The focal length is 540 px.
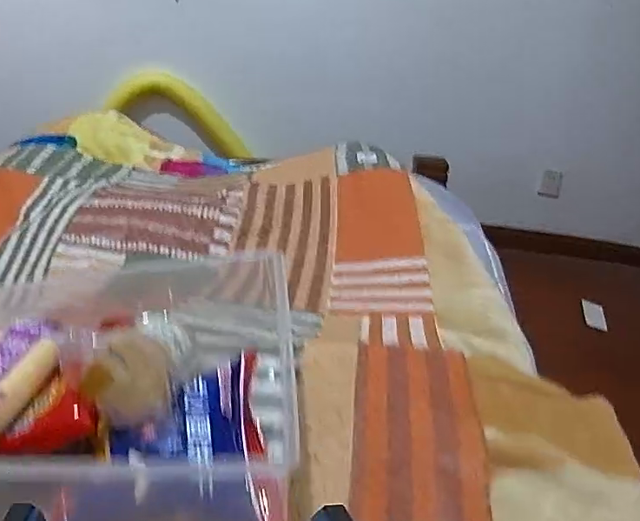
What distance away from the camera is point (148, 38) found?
1.42m

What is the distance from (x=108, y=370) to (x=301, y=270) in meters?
0.37

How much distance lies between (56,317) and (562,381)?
4.091 ft

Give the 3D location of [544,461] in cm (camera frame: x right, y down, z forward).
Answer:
(11.9, 9.2, 24.4)

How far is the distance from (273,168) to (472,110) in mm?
1051

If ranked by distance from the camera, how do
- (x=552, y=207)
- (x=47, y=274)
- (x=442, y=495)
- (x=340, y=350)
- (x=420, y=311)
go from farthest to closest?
(x=552, y=207) → (x=47, y=274) → (x=420, y=311) → (x=340, y=350) → (x=442, y=495)

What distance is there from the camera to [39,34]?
136.3 cm

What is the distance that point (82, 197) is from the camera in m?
0.65

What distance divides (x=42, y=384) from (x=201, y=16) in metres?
1.39

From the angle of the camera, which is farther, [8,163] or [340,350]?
[8,163]

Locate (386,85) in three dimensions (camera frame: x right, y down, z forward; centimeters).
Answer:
(21.8, -51.9, 153.8)

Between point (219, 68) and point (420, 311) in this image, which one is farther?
point (219, 68)

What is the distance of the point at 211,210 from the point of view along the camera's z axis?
0.65m

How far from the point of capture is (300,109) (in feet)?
5.12

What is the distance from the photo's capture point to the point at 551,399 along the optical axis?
0.31 meters

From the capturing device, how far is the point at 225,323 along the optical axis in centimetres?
30.3

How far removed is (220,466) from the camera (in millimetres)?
166

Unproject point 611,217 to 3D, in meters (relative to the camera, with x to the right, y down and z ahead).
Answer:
(1.079, -0.214, 1.764)

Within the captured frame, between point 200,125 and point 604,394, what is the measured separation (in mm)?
1326

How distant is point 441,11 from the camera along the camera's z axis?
1428 mm

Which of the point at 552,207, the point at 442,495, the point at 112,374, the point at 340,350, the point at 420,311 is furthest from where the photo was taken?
the point at 552,207

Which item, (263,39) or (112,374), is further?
(263,39)

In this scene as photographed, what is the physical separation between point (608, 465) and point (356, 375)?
0.521 feet
